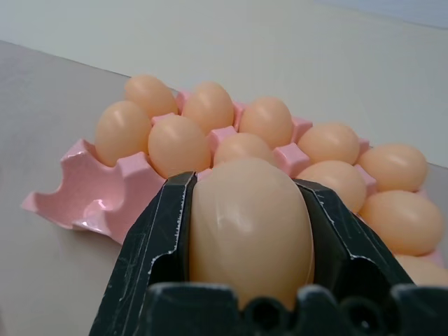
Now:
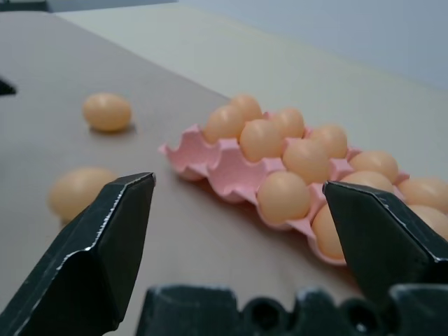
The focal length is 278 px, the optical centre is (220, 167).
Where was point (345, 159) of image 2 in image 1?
[293, 143]
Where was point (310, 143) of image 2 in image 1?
[246, 139]
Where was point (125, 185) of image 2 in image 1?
on the gripper
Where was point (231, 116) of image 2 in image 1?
[128, 117]
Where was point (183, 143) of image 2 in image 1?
[67, 176]
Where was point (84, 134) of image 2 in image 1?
out of view
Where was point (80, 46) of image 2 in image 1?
out of view
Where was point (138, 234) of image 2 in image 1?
on the gripper
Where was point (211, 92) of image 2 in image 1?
[104, 73]
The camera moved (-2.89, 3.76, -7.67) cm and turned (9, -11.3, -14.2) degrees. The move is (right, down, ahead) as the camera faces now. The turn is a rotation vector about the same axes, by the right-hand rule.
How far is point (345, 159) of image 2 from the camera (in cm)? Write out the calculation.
In image 1: (293, 143)
Lens distortion: small
Corrected for the turn = (293, 143) rotated by (-9, 11.3, 14.2) degrees = (354, 214)
Shift in y = 214 - 159 = 55 px
Pixels from centre = 214 - 167 = 47 px
Depth = (focal length * move down - pixels from centre * move ahead) / shift = (278 * 3.76 - 47 * (-7.67)) / 55 = (1045.28 - (-360.49)) / 55 = 1405.77 / 55 = 25.6 cm
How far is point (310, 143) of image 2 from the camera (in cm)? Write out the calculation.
In image 1: (246, 139)
Lens distortion: small
Corrected for the turn = (246, 139) rotated by (-9, 11.3, 14.2) degrees = (303, 197)
Shift in y = 197 - 143 = 54 px
Pixels from centre = 197 - 167 = 30 px
Depth = (focal length * move down - pixels from centre * move ahead) / shift = (278 * 3.76 - 30 * (-7.67)) / 54 = (1045.28 - (-230.1)) / 54 = 1275.38 / 54 = 23.6 cm
